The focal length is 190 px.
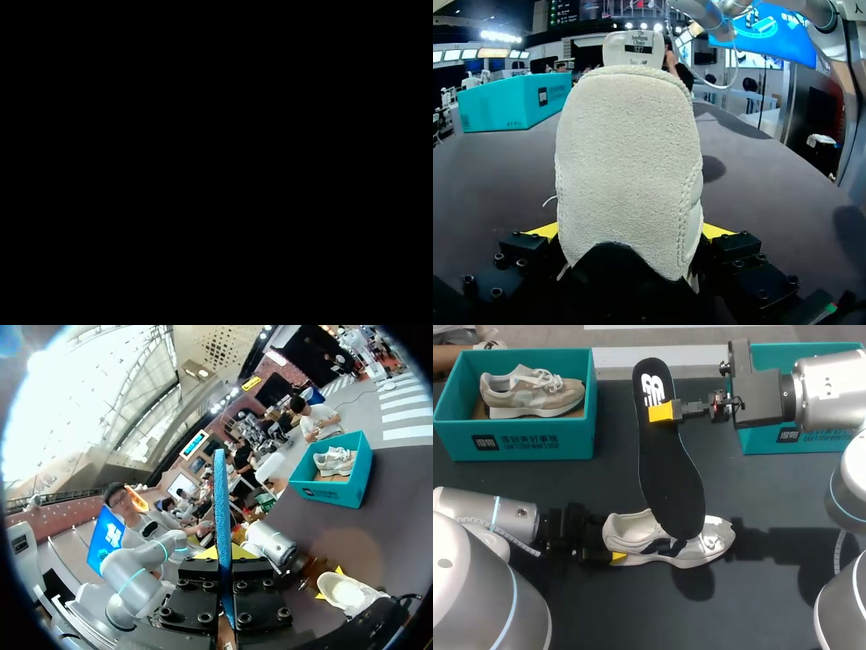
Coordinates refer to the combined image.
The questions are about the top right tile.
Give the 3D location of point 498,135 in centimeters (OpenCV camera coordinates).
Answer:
(-37.5, -6.3, 34.4)

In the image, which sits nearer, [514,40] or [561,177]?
[561,177]

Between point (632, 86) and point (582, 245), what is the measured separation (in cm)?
6.5

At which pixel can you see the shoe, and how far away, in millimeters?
(624,175), 64 millimeters

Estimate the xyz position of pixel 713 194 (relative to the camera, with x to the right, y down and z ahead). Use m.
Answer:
(0.073, 0.036, 0.202)

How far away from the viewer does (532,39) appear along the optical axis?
13.123 feet

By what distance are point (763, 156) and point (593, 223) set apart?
1.116 feet

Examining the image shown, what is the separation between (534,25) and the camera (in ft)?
12.42

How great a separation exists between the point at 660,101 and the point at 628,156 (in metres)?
0.02

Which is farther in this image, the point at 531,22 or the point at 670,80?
the point at 531,22

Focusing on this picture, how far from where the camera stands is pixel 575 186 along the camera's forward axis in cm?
6.5

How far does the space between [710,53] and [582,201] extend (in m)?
5.70

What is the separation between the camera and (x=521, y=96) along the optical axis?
1.134 feet

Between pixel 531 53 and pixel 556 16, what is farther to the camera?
pixel 531 53

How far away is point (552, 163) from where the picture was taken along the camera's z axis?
24.5 cm

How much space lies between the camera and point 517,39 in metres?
3.79

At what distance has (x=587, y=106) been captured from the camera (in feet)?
0.21

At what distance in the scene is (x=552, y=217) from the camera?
0.15 m
